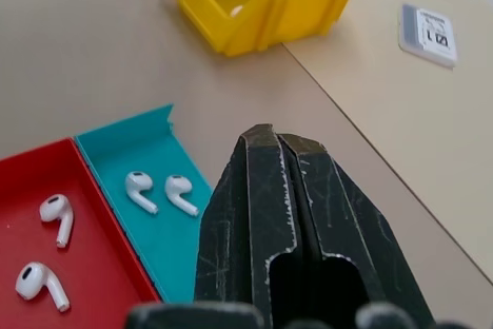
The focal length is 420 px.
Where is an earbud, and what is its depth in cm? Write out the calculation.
Position in the image: (36, 275)
Endpoints: (19, 276), (65, 292)
Size in the image = √((65 − 19)² + (292 − 276)²) = 49 px
Real size ≈ 2.5 cm
Distance from the camera = focal length × real size / size in the image = 420 × 2.5 / 49 = 21.4 cm
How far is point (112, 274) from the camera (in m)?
0.233
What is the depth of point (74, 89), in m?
0.313
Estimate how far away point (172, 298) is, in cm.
23.4
